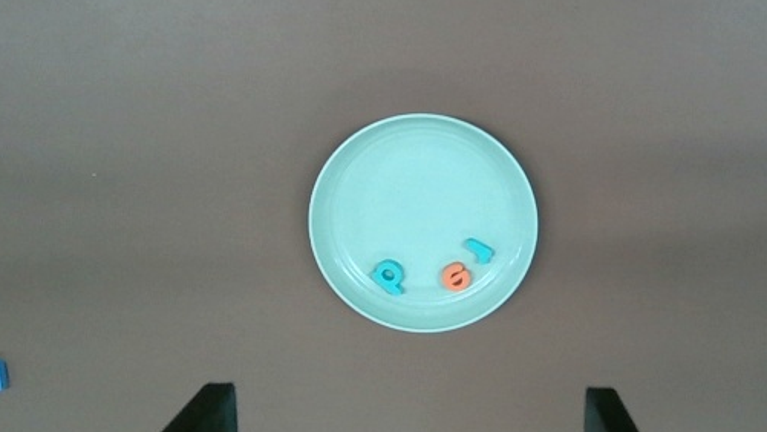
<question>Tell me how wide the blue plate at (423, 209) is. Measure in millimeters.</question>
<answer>197 millimeters</answer>
